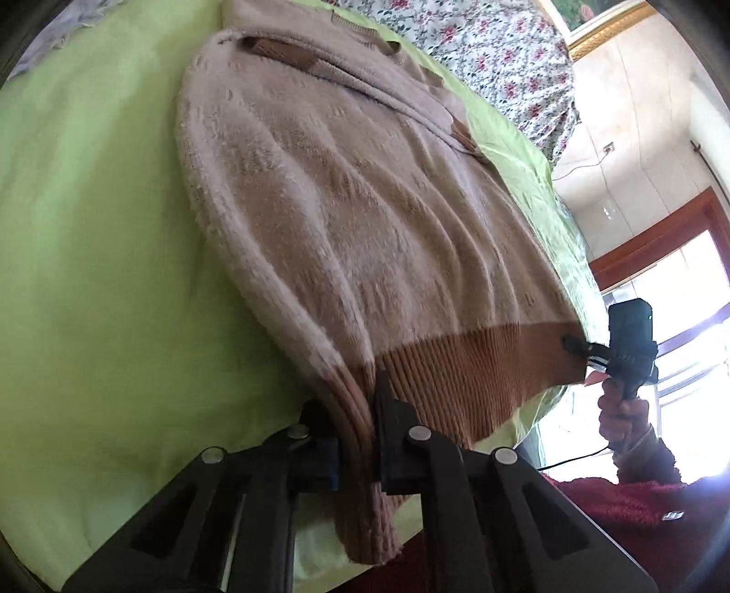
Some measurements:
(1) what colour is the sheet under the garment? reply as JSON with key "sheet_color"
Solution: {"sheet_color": "light green"}
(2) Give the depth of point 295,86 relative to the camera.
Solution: 172 mm
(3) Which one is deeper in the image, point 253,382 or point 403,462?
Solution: point 253,382
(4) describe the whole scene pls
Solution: A fuzzy knit garment with ribbed trim is laid out on a bed, and a black gripper in the foreground is holding its near edge. On the right, a hand holds another black device at the garment's far corner. Behind it there's a floral fabric, a pale wall and a bright window or door with a wooden frame.
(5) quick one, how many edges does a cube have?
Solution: A cube has 12 edges.
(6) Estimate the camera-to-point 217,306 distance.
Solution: 108 mm
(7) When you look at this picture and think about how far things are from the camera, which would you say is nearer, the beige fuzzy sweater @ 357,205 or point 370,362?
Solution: point 370,362
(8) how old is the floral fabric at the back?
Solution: Can't tell from a photo.
